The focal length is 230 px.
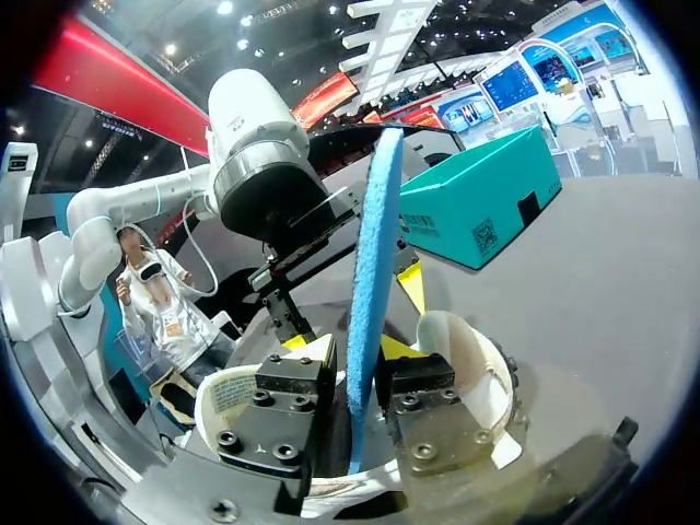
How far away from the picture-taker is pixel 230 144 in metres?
0.182

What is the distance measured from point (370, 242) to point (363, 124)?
2752 mm

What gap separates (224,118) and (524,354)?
38.1 centimetres

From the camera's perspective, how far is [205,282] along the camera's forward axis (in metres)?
2.359

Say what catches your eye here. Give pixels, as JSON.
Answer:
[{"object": "insole", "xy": [377, 240]}]

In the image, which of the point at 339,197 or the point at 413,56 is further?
the point at 413,56

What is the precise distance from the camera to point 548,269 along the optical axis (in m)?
0.212

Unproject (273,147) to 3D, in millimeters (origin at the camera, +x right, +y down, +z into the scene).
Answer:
(-52, -67, 132)

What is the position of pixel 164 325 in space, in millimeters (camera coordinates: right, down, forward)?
(-994, 384, 864)

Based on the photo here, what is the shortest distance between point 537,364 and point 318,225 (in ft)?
0.742

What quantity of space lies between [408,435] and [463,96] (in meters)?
8.000

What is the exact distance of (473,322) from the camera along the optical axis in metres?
0.235

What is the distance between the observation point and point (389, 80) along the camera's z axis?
19.089ft

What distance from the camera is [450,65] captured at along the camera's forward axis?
17.832ft

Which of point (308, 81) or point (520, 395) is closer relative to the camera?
point (520, 395)

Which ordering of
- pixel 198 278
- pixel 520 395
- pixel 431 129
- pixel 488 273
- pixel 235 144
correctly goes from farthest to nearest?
1. pixel 431 129
2. pixel 198 278
3. pixel 488 273
4. pixel 235 144
5. pixel 520 395

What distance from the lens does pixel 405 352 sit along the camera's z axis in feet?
0.295

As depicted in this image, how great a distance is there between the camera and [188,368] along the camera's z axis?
85.7 cm
